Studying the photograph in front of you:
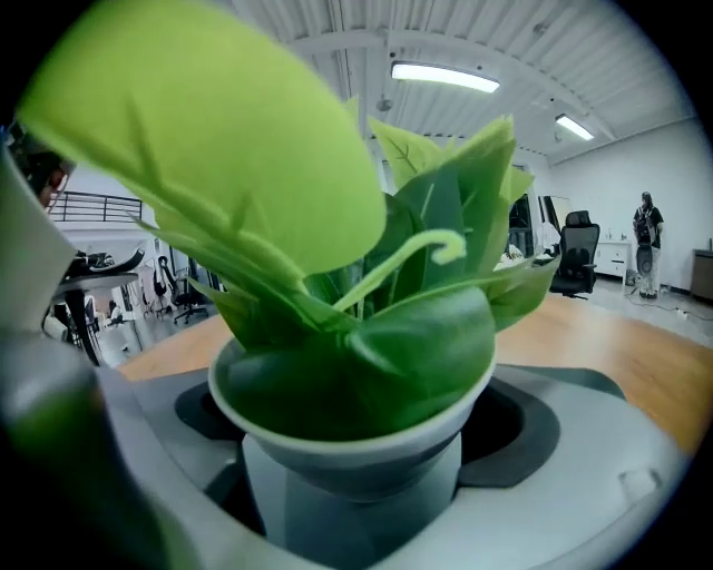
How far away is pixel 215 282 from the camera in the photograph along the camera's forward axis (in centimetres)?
345.4

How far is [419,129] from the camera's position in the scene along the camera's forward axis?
2202mm

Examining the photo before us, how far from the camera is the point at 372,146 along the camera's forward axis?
2502 mm
